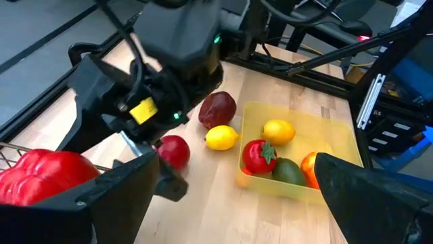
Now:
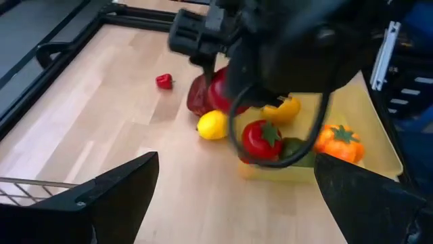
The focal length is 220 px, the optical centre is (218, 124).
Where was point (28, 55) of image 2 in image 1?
[38, 43]
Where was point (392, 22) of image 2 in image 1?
[379, 74]
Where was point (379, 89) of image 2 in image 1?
[363, 128]
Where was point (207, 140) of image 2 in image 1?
[212, 150]
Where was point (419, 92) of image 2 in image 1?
[396, 136]
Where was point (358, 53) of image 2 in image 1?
moved
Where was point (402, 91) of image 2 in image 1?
[383, 132]
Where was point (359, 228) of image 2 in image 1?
on the gripper
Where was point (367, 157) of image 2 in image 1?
hidden
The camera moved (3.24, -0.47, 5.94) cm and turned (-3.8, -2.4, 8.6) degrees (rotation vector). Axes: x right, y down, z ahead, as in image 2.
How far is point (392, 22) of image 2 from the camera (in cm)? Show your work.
Same point in image 1: (379, 74)
Lens distortion: small
With the camera's turn undone = (379, 74) rotated by (3.8, 2.4, -8.6) degrees = (386, 31)
Parallax in y = 31 - 22 = 9 px, too small to triangulate
Depth: about 51.3 cm
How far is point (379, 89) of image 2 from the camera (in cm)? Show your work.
Same point in image 1: (363, 128)
Lens distortion: small
With the camera's turn undone = (363, 128) rotated by (3.8, 2.4, -8.6) degrees = (375, 90)
Parallax in x = 375 - 379 = -4 px, too small to triangulate
Depth: about 52.7 cm
